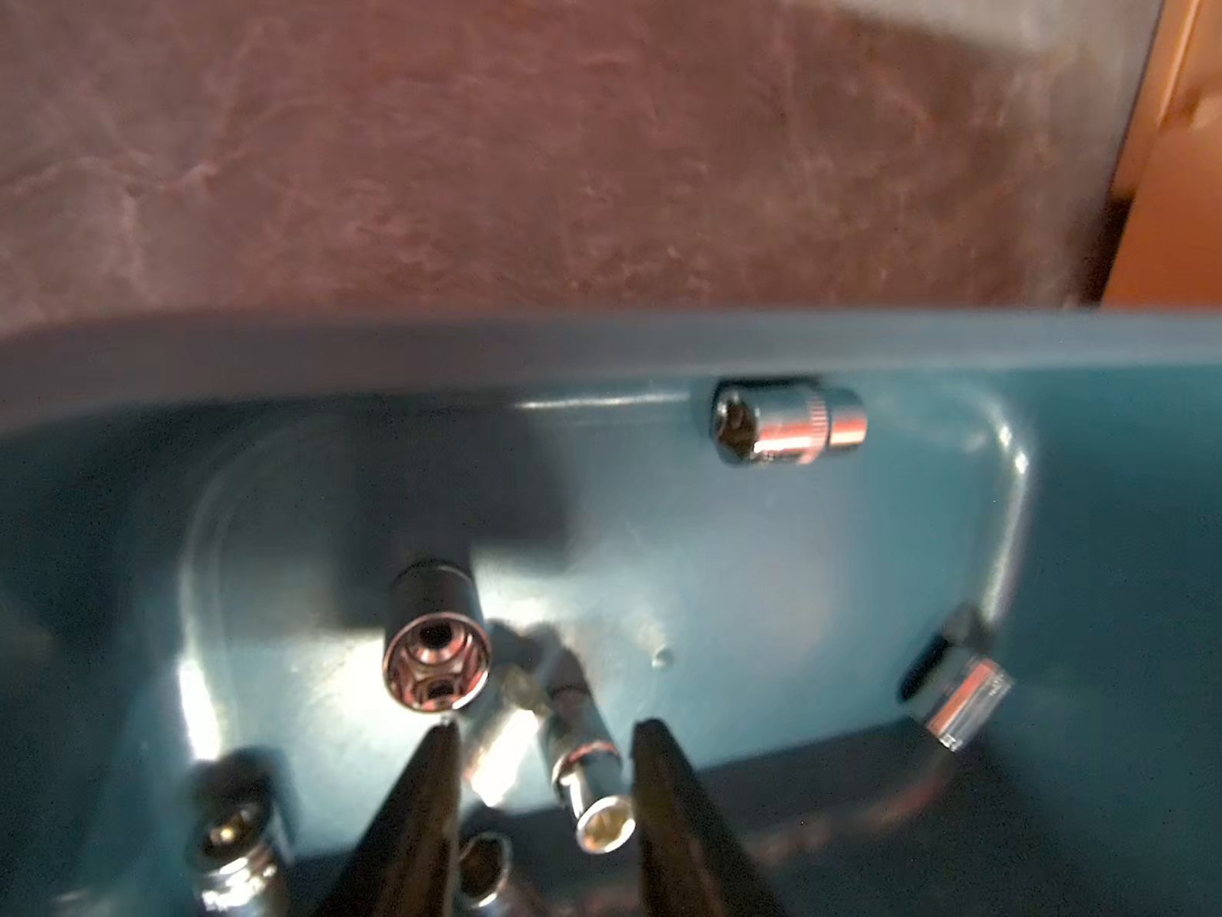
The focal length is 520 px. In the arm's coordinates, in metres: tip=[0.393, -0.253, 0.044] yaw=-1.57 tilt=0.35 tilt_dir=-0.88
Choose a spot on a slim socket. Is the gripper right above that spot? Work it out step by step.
Slim socket: at (592, 787)
Going straight down, the gripper lands at: (514, 655)
Gap right in the image ≈ 0.010 m
Gap up in the image ≈ -0.014 m
Image right, in the arm's axes = (cos(yaw), sin(yaw)) = (cos(-1.57), sin(-1.57)) = (0.001, -1.000)
Image up, in the arm's axes = (-sin(yaw), cos(yaw)) = (1.000, 0.001)
Move = gap right × image right + gap up × image up = 0.010 × (0.001, -1.000) + (-0.014) × (1.000, 0.001) = (-0.014, -0.010) m
Goal = tip + move = (0.393, -0.253) + (-0.014, -0.010) = (0.379, -0.263) m
Length of the move = √((-0.014)² + (-0.010)²) = 0.017 m
Lined up (within 0.02 m)? 0.017 < 0.02, so yes
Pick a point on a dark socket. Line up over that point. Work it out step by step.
Dark socket: at (437, 643)
Going straight down, the gripper lands at: (514, 655)
Gap right in the image ≈ -0.018 m
Gap up in the image ≈ 0.018 m
Image right, in the arm's axes = (cos(yaw), sin(yaw)) = (cos(-1.57), sin(-1.57)) = (0.001, -1.000)
Image up, in the arm's axes = (-sin(yaw), cos(yaw)) = (1.000, 0.001)
Move = gap right × image right + gap up × image up = -0.018 × (0.001, -1.000) + 0.018 × (1.000, 0.001) = (0.018, 0.018) m
Goal = tip + move = (0.393, -0.253) + (0.018, 0.018) = (0.411, -0.235) m
Length of the move = √(0.018² + 0.018²) = 0.025 m
Lined up to begin with (within 0.02 m)? 0.025 ≥ 0.02, so no
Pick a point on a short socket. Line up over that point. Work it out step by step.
Short socket: at (790, 420)
Going straight down, the gripper lands at: (514, 655)
Gap right in the image ≈ 0.057 m
Gap up in the image ≈ 0.052 m
Image right, in the arm's axes = (cos(yaw), sin(yaw)) = (cos(-1.57), sin(-1.57)) = (0.001, -1.000)
Image up, in the arm's axes = (-sin(yaw), cos(yaw)) = (1.000, 0.001)
Move = gap right × image right + gap up × image up = 0.057 × (0.001, -1.000) + 0.052 × (1.000, 0.001) = (0.052, -0.057) m
Goal = tip + move = (0.393, -0.253) + (0.052, -0.057) = (0.445, -0.310) m
Length of the move = √(0.052² + (-0.057)²) = 0.077 m
Lined up to begin with (within 0.02 m)? 0.077 ≥ 0.02, so no
